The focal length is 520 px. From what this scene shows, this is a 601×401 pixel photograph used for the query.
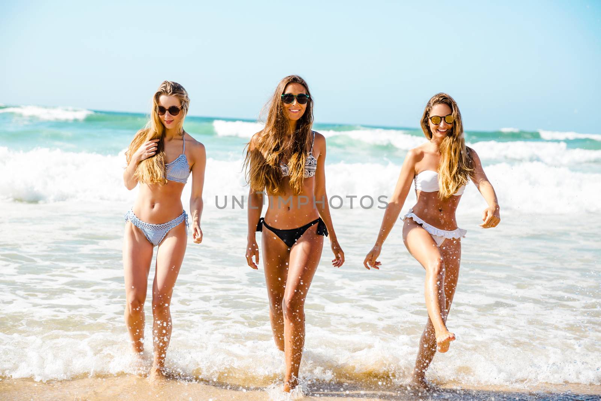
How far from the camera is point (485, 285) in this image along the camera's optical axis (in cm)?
669

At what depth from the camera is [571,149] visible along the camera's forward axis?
2831 cm

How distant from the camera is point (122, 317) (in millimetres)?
5227

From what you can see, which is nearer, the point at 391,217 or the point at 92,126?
the point at 391,217

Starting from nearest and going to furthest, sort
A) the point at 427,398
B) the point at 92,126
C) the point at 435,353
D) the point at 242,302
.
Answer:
the point at 427,398
the point at 435,353
the point at 242,302
the point at 92,126

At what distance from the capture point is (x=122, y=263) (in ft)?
23.3

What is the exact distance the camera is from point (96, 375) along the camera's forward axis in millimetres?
4035

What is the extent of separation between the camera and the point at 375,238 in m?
8.96

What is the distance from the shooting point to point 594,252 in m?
8.39

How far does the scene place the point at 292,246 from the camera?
3.88 m

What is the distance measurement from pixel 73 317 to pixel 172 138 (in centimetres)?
224

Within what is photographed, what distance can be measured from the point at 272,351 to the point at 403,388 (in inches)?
45.2

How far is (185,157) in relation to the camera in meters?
4.08

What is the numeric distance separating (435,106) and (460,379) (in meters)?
2.24

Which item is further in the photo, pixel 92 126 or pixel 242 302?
pixel 92 126

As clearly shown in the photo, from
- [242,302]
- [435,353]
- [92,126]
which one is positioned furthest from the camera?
[92,126]

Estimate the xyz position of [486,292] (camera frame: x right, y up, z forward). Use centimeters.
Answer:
(232, -115, 641)

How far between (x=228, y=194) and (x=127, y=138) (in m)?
11.2

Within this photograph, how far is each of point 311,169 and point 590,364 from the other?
9.88 feet

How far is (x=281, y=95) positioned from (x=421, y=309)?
3137mm

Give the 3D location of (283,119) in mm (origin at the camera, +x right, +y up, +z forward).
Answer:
(-135, 623, 3980)

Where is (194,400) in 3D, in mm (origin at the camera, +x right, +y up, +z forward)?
(-763, -1442, 3725)

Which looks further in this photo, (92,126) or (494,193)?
(92,126)
